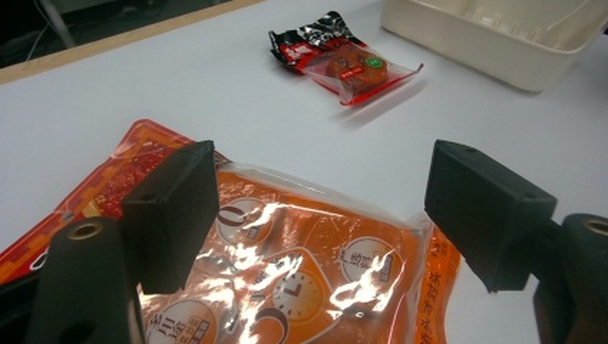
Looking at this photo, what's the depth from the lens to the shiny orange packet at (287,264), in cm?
17.6 centimetres

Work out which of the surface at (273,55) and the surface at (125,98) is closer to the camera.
The surface at (125,98)

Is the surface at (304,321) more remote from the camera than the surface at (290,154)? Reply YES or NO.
NO

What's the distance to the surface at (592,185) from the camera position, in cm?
25.0 centimetres

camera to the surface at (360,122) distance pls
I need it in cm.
28.9 centimetres

